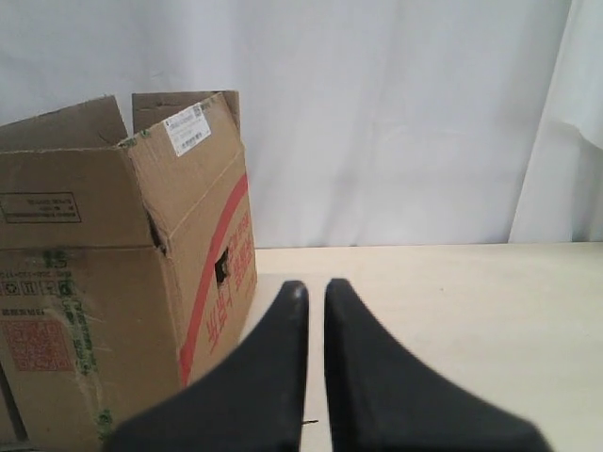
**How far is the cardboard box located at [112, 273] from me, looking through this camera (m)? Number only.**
0.275

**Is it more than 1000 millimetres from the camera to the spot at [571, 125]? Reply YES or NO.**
NO.

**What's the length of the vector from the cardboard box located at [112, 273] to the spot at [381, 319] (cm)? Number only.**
34.6

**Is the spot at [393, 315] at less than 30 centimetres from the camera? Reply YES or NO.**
NO.

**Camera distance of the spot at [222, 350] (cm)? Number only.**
41.8

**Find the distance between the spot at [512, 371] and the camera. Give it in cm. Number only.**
46.1

